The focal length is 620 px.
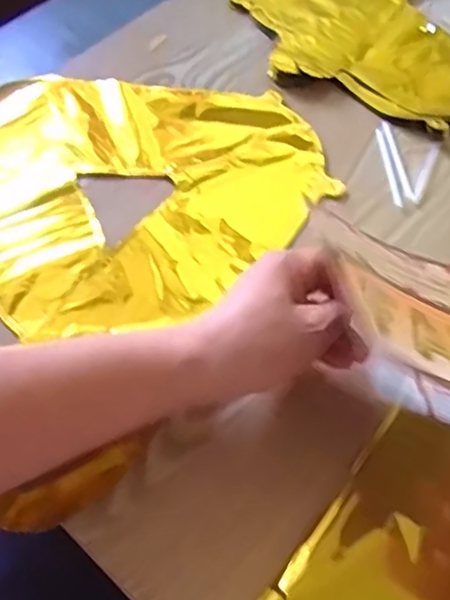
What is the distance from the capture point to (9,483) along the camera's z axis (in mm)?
304

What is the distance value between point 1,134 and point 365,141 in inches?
11.84

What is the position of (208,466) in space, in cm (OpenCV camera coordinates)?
(-1.0, 10.0, 37.3)

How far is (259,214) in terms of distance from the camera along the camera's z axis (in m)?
0.472

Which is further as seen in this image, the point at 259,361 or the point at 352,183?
the point at 352,183

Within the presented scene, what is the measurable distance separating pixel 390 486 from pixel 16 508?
0.215 metres

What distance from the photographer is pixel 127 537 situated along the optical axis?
1.132 feet

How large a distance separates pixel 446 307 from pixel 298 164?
0.166 metres

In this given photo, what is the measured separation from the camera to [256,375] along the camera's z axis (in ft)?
1.105

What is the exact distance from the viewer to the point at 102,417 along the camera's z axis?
31.1 centimetres

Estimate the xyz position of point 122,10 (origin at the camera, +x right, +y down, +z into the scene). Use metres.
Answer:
(-0.111, -0.313, 0.657)

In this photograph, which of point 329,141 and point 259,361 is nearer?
point 259,361

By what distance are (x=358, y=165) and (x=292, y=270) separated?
0.665 feet

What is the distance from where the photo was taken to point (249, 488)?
370 millimetres

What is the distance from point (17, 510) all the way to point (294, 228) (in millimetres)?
271

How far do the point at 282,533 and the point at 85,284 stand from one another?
0.206 metres

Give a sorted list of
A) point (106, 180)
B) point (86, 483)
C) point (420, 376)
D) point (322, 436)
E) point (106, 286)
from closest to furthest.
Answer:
point (420, 376) < point (86, 483) < point (322, 436) < point (106, 286) < point (106, 180)

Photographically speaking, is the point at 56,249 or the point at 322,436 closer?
the point at 322,436

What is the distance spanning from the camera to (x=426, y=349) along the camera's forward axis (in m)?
0.347

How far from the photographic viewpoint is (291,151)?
51.0 cm

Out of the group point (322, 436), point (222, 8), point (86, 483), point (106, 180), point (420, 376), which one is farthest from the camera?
point (222, 8)

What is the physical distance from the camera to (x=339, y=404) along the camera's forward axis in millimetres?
399

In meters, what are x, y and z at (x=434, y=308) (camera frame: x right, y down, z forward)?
(0.134, 0.006, 0.406)
